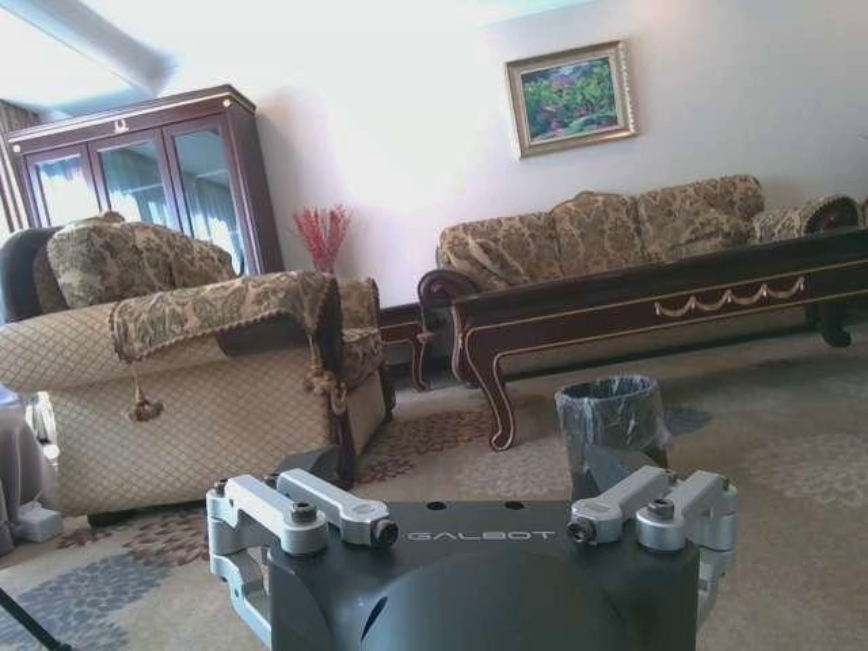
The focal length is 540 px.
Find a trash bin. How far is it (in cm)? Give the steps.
Location: (613, 426)
Opposite edges: (566, 443), (663, 424)
Size in the image = √((663 − 566)² + (443 − 424)²) = 99 px
Actual size ≈ 20.7 cm
Depth = focal length × actual size ÷ size in the image = 540 × 20.7 ÷ 99 = 112.9 cm
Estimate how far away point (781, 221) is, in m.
2.84
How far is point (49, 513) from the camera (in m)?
1.63
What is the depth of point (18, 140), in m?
3.38
